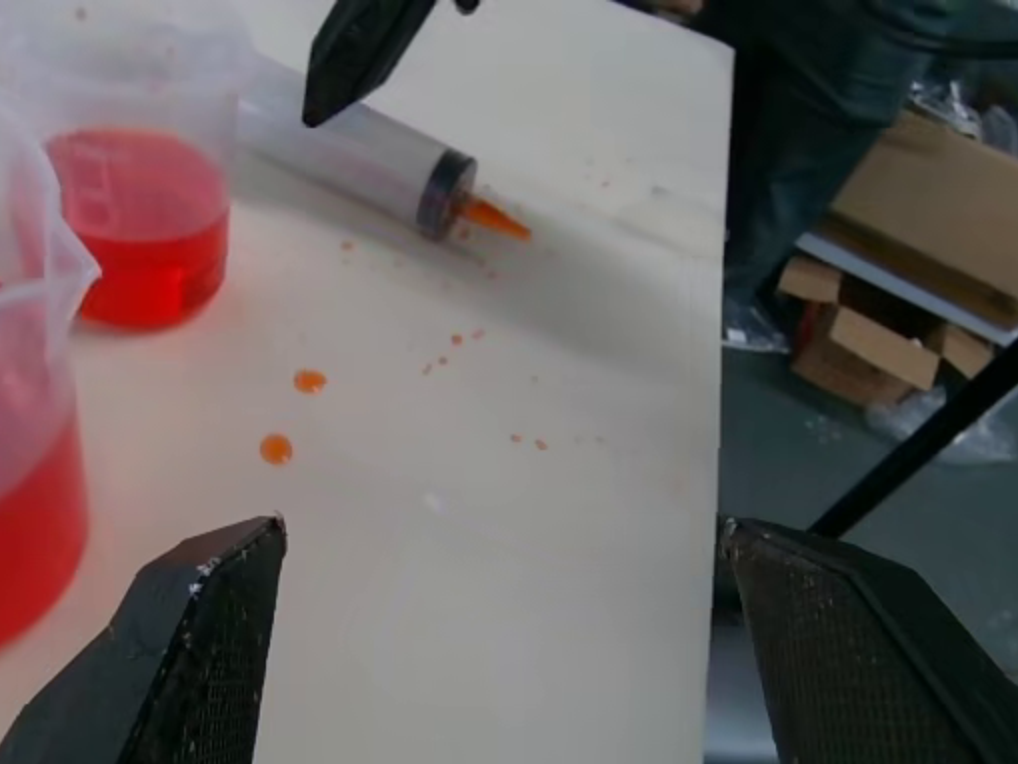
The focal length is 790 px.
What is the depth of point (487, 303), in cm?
33.1
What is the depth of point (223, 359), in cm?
27.6
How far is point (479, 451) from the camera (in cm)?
27.7
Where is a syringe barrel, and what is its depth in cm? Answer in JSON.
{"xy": [365, 155], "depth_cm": 33.5}
